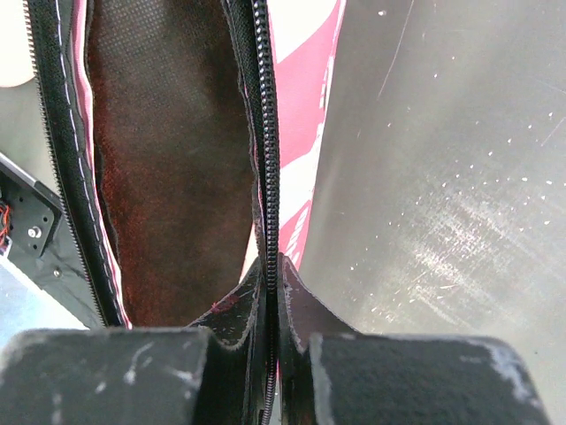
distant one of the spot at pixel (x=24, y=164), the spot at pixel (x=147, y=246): The spot at pixel (x=24, y=164)
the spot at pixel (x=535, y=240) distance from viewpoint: 26 centimetres
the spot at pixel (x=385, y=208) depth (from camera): 29 centimetres
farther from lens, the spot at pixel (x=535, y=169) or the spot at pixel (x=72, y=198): The spot at pixel (x=535, y=169)
